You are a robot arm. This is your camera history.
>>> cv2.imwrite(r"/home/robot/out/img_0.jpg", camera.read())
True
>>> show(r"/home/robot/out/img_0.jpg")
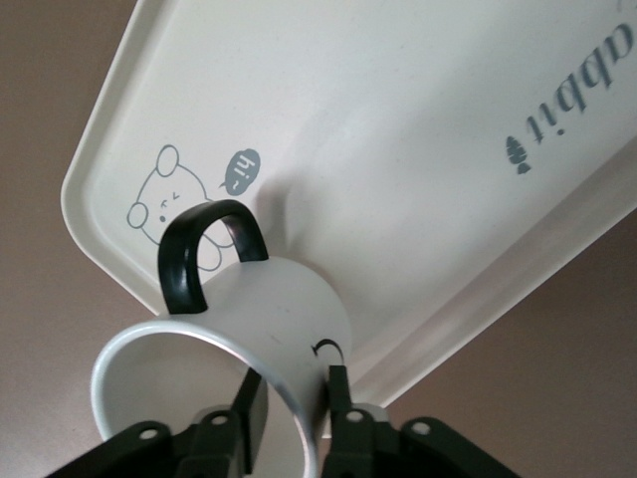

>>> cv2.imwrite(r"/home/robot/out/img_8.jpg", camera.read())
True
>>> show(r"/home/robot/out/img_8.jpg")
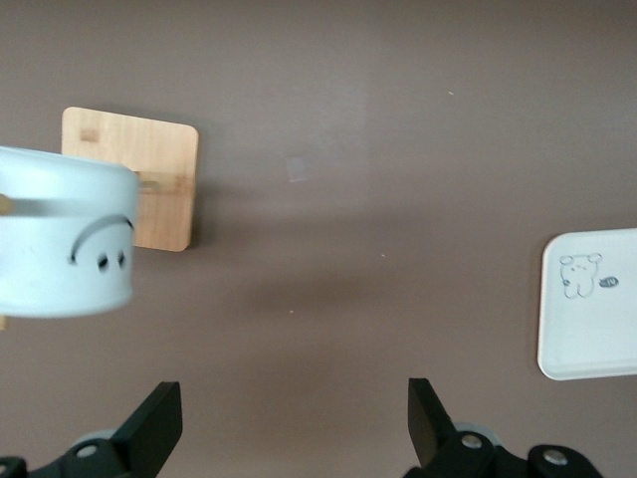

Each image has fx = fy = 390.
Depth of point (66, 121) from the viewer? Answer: 0.464 m.
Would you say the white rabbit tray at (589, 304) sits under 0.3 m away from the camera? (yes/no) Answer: No.
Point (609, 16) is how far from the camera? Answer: 0.476 m.
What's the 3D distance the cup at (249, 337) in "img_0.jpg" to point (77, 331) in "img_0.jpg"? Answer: 0.212 m.
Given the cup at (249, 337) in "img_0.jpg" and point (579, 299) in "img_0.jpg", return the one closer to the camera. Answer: The cup at (249, 337) in "img_0.jpg".
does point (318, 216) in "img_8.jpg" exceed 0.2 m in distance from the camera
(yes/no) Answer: Yes.
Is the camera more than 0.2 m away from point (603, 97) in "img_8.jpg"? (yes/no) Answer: Yes.
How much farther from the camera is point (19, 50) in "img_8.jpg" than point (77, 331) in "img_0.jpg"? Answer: 0.177 m.
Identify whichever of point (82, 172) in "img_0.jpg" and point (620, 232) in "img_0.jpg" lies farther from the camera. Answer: Point (82, 172) in "img_0.jpg".
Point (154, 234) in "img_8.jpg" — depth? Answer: 0.496 m.
